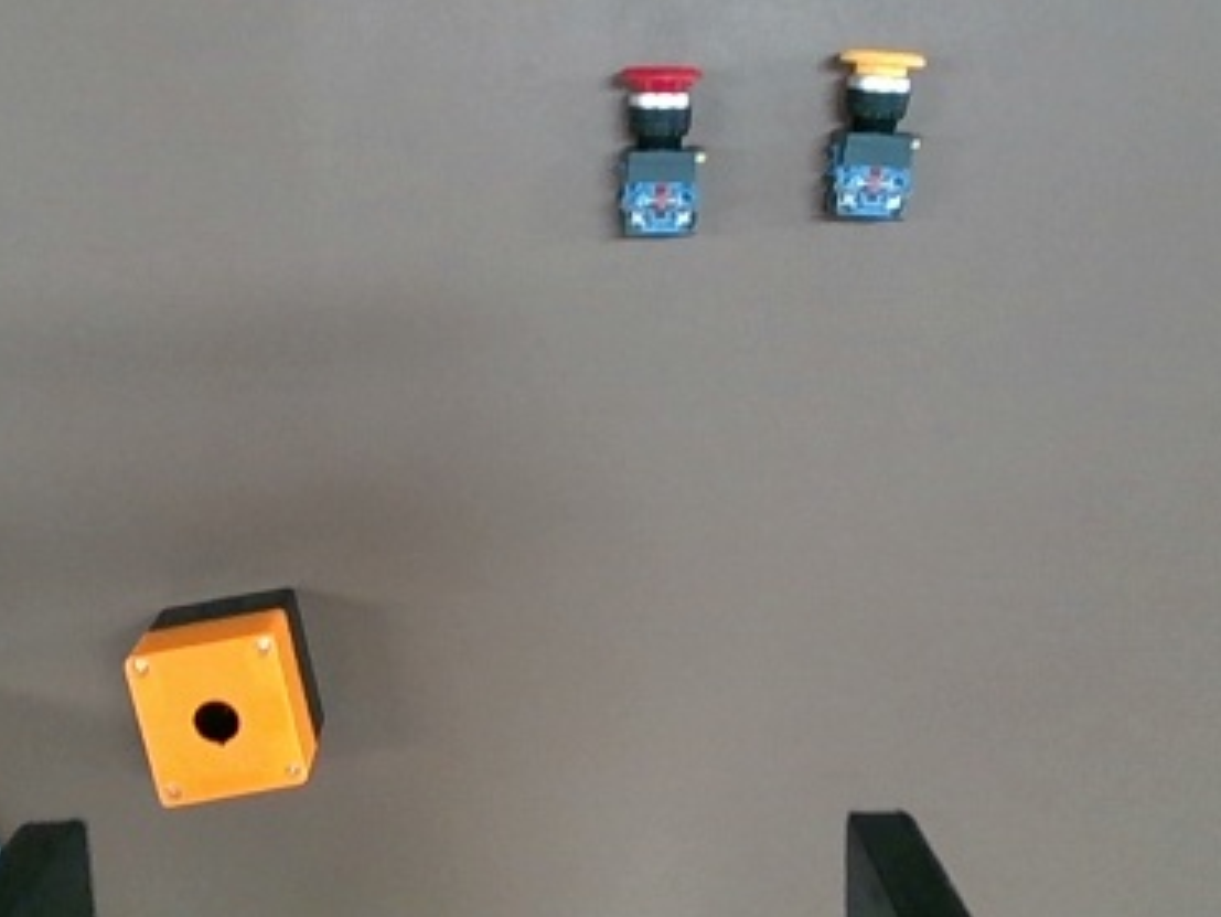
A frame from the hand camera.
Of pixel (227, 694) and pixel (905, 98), pixel (227, 694) is higher.
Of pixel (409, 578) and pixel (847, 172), pixel (409, 578) is lower.
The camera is 62.2 centimeters above the table.
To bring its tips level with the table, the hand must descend 47.4 centimeters.
